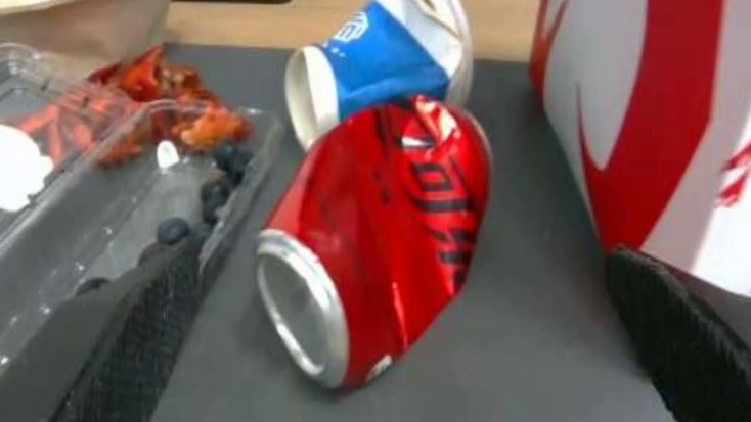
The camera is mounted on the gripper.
the red soda can camera distance: 214 millimeters
the blue-and-white paper cup camera distance: 352 millimeters
width (the red soda can): 98 millimeters
